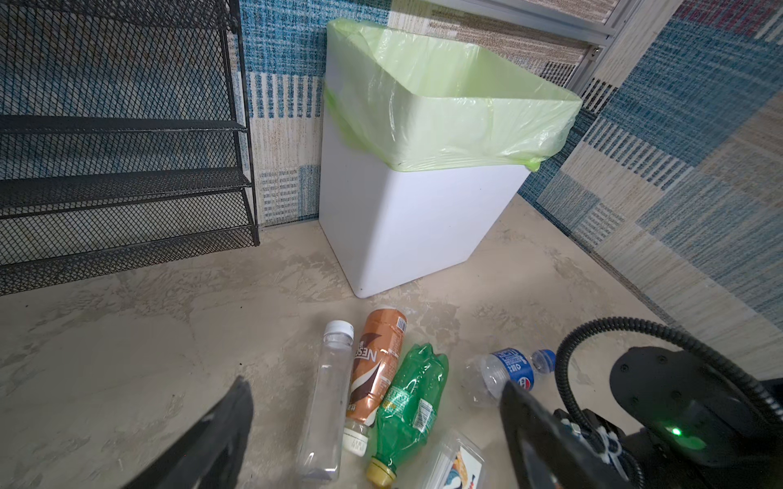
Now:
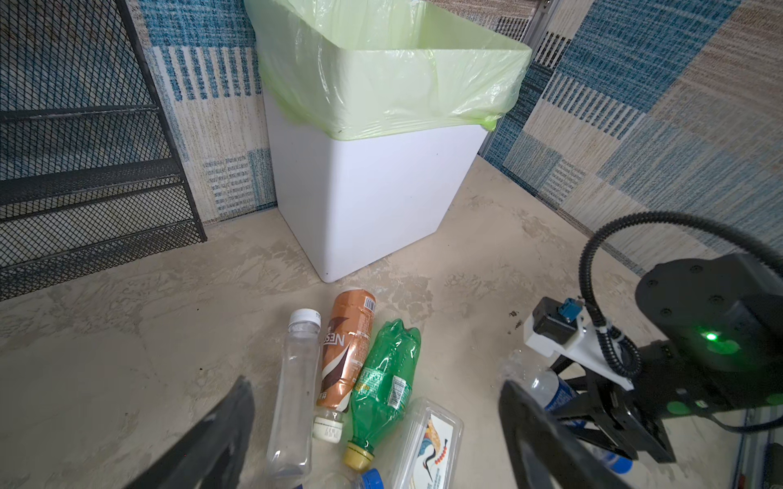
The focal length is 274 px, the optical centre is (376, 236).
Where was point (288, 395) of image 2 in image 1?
[323, 401]
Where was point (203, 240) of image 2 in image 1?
[255, 244]
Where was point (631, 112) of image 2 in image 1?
[677, 164]
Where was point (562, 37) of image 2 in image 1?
[608, 84]
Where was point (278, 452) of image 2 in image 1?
[311, 455]
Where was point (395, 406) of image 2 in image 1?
[421, 429]
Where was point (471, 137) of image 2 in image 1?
[514, 176]
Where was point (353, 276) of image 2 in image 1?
[384, 295]
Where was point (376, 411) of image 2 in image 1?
[400, 431]
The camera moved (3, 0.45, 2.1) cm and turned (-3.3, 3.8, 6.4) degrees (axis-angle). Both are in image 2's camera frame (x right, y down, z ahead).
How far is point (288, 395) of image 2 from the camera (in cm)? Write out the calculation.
Same point in image 1: (323, 401)
Lens distortion: small, but non-square pixels can throw off triangulation
Estimated depth ≈ 27.5 cm
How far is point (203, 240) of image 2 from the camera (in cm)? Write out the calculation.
Same point in image 1: (255, 244)
Lens distortion: small
With the camera's turn undone = (255, 244) rotated by (3.3, -3.8, -6.4) degrees = (234, 243)
Disparity in x = 234 - 203 = 31 px
Pixels from centre = 234 - 376 = -142 px
Depth = (focal length · move right - pixels from centre · move ahead) / disparity = (274 · 3 - (-142) · 2.1) / 31 = (822 - (-298.2)) / 31 = 1120.2 / 31 = 36.1 cm
